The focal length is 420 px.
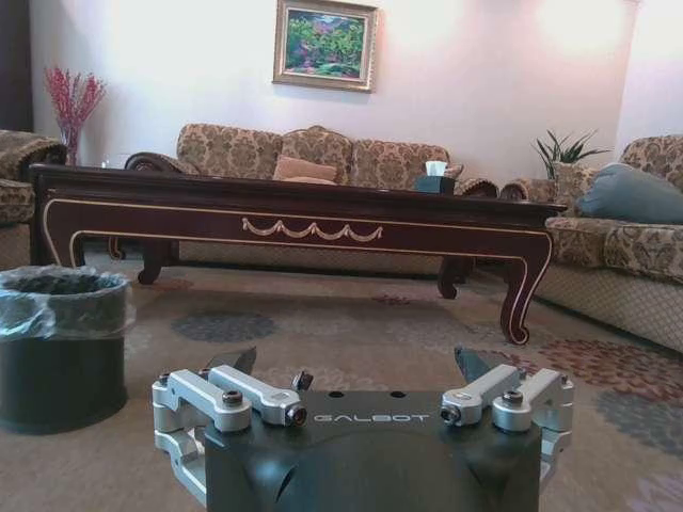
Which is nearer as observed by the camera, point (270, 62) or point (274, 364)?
point (274, 364)

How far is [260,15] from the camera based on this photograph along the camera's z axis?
127.31 inches

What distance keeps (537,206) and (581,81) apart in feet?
9.498

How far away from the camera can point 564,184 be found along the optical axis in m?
2.262

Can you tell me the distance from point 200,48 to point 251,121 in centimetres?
66.5

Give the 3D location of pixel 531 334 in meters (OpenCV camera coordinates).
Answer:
(0.770, 0.297, 1.637)

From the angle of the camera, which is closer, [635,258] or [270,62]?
[635,258]

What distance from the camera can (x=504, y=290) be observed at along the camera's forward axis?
8.137 ft

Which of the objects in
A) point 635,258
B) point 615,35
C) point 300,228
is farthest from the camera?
point 615,35

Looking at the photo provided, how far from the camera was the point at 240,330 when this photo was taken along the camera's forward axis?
1450 millimetres

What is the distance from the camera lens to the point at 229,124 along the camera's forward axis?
3.330 m

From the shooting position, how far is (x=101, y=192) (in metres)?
1.283

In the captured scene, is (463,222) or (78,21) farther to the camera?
(78,21)

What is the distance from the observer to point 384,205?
1369 millimetres

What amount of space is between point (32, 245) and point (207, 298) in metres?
0.860

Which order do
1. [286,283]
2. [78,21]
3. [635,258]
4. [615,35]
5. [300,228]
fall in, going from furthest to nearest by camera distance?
[615,35]
[78,21]
[286,283]
[635,258]
[300,228]

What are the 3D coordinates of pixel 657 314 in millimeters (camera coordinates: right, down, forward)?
(1151, 197, 1480)

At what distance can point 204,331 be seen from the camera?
1.410 metres

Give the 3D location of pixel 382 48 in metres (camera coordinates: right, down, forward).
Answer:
(0.372, -1.698, 3.346)

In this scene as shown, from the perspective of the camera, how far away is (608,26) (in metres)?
3.487

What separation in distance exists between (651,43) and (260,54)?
3.132 meters

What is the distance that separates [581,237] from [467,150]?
6.208 feet

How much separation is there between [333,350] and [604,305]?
121.2 centimetres
